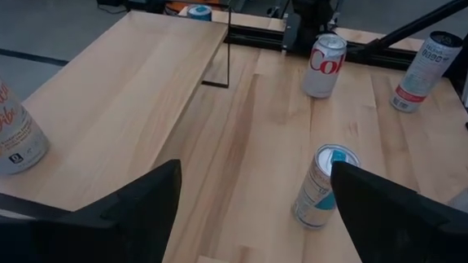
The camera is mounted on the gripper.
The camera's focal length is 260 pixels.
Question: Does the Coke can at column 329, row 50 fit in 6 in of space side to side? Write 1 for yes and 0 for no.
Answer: 1

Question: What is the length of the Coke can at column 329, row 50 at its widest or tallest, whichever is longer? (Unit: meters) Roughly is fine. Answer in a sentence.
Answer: Tip to tip, the Coke can at column 329, row 50 measures about 0.13 m.

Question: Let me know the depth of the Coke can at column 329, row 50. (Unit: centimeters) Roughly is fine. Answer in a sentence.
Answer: Looking through the camera, the Coke can at column 329, row 50 is about 49 cm away.

